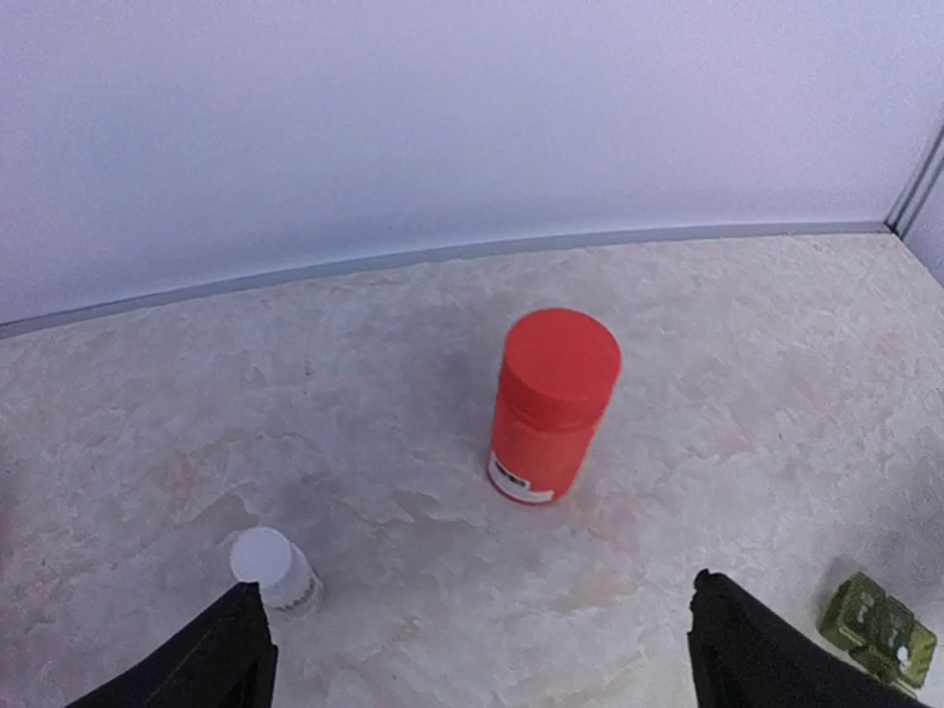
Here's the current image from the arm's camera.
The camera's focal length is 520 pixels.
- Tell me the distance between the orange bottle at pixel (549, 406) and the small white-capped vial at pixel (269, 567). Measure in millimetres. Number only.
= 138
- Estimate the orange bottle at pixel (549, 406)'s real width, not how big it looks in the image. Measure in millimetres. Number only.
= 48
